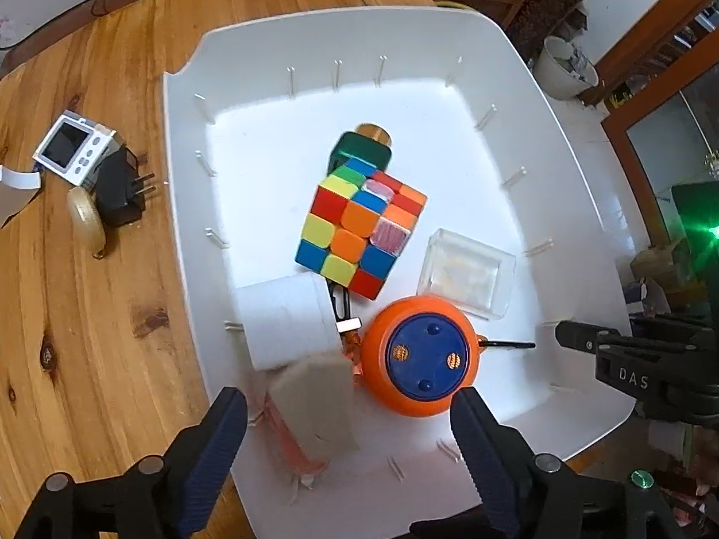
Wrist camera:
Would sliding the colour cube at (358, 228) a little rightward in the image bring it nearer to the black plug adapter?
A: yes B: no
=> B
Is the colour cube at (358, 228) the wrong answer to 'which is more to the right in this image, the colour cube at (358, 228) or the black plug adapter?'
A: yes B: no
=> B
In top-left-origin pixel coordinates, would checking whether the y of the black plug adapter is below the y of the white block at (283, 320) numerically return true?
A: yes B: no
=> A
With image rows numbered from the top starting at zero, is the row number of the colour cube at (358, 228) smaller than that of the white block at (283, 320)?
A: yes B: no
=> A
